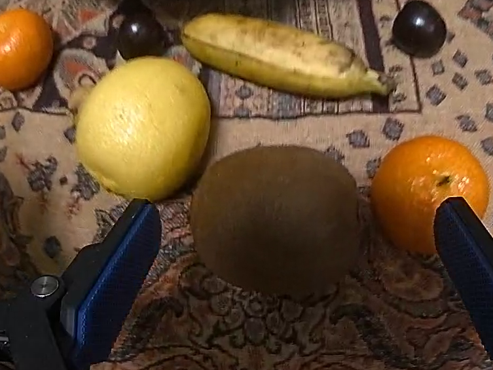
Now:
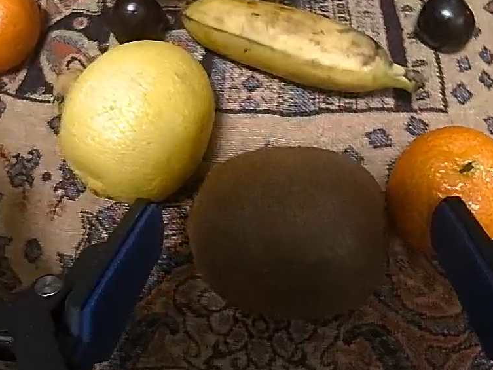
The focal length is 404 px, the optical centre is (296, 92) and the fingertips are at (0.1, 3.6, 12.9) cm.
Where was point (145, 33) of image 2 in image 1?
[148, 50]
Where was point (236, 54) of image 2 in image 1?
[229, 67]
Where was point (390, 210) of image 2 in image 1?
[372, 205]
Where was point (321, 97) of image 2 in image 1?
[306, 102]
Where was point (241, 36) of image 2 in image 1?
[233, 50]
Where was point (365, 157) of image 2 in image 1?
[345, 156]
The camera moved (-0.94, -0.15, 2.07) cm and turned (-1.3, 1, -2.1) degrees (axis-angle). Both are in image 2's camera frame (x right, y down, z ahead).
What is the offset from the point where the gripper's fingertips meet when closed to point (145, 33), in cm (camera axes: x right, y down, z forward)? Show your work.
Same point in image 1: (148, 50)
Lens distortion: small
Corrected for the turn = (148, 50) rotated by (1.3, -1, 2.1) degrees = (141, 35)
Shift in x = 141 - 145 = -4 px, too small to triangulate
Estimated depth ≈ 16.9 cm
Right of the camera ≈ -6.7 cm
Down from the camera ≈ -2.6 cm
From the fingertips = (right, down, depth) - fingertips = (-6.7, -2.6, 16.9) - (0.1, 3.6, 12.9) = (-6.8, -6.2, 4.0) cm
Between the fingers? no
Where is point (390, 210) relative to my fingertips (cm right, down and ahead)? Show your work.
Same point in image 1: (372, 205)
Lens distortion: too large to triangulate
Estimated depth ≈ 14.1 cm
Right of the camera ≈ 3.4 cm
Down from the camera ≈ 4.3 cm
From the fingertips = (right, down, depth) - fingertips = (3.4, 4.3, 14.1) - (0.1, 3.6, 12.9) = (3.3, 0.7, 1.2) cm
Between the fingers? maybe
